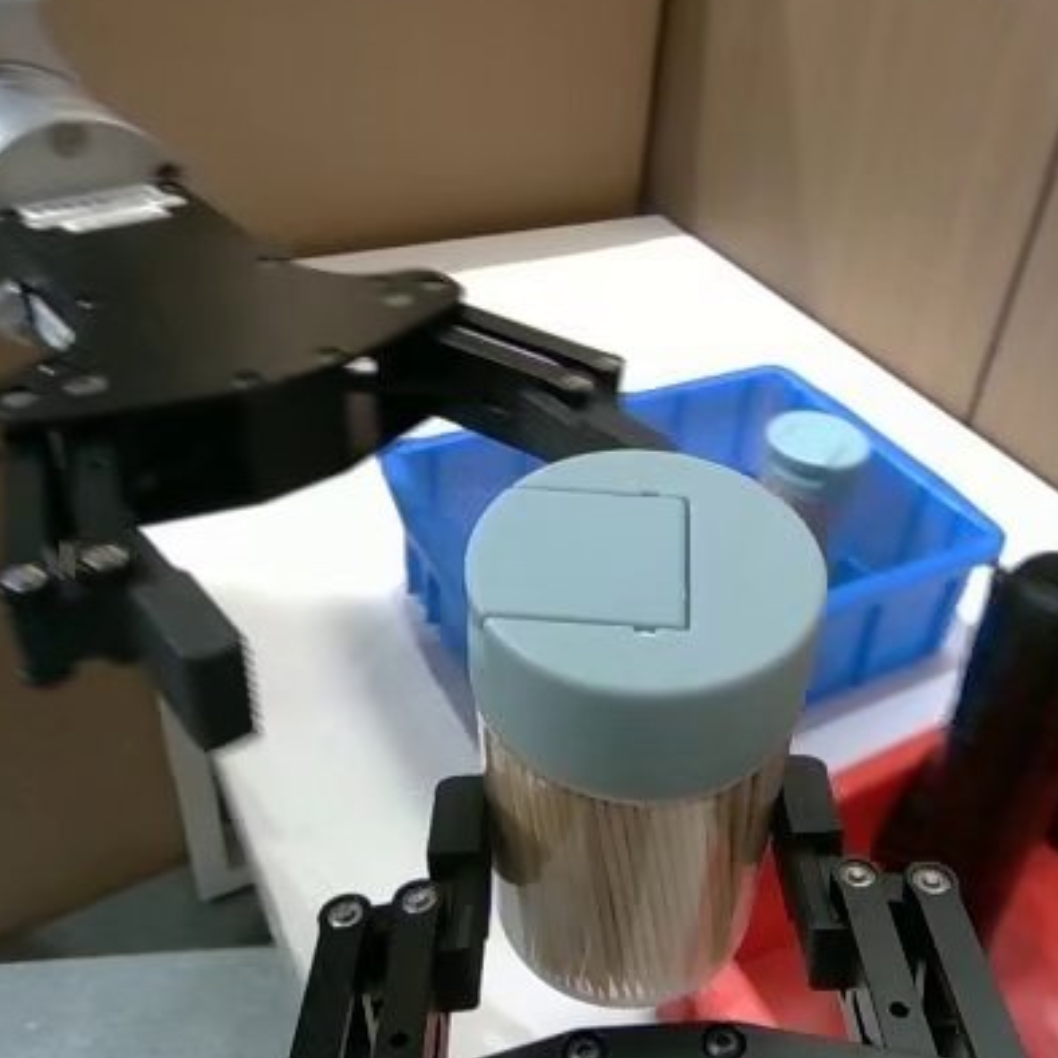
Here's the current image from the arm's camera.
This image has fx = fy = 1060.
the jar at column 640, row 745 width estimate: 40 mm
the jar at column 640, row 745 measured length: 79 mm
